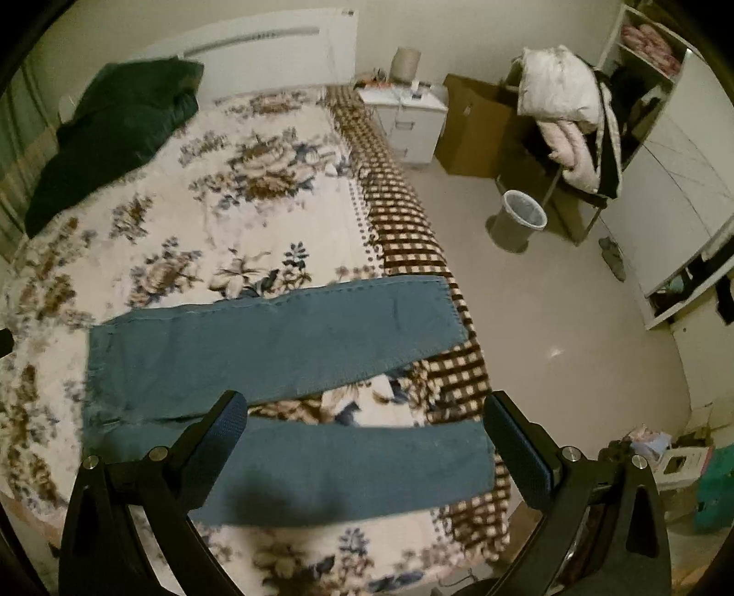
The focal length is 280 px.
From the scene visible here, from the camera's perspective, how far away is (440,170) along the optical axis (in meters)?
1.559

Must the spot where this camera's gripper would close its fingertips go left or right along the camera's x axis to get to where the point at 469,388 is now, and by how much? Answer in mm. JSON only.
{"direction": "right", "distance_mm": 180}

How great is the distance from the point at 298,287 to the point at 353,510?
390mm

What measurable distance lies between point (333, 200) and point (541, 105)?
3.844ft

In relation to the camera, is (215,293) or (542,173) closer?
(215,293)

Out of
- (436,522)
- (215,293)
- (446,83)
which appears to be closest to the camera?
(436,522)

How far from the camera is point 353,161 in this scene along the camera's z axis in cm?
70.8

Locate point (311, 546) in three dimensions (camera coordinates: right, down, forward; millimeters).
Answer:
(-81, 362, 317)

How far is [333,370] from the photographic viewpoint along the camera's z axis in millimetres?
442

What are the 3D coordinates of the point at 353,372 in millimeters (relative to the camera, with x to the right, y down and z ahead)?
(-17, 98, 443)

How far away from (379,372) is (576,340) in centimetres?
125.4

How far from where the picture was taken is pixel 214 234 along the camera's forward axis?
0.550 meters

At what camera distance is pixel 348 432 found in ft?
1.322

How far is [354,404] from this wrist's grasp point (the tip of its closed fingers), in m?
0.314

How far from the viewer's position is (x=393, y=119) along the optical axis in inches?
44.54

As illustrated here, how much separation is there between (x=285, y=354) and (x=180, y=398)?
8.02 inches

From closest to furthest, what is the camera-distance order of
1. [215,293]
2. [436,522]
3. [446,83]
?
[436,522], [215,293], [446,83]

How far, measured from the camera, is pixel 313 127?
80.2 cm

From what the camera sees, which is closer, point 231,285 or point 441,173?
point 231,285

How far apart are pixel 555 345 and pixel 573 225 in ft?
3.313

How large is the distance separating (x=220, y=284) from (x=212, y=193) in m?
0.306

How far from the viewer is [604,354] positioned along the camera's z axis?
3.670ft

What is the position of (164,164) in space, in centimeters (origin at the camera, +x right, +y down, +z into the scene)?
(-67.3, -49.5, 67.9)

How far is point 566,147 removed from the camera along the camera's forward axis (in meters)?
0.869

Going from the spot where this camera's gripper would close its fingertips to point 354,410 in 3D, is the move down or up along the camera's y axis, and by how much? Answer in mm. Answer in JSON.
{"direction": "down", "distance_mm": 117}

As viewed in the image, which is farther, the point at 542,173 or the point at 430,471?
the point at 542,173

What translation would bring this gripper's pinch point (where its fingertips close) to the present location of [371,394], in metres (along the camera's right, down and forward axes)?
(0.010, 0.096, 0.303)
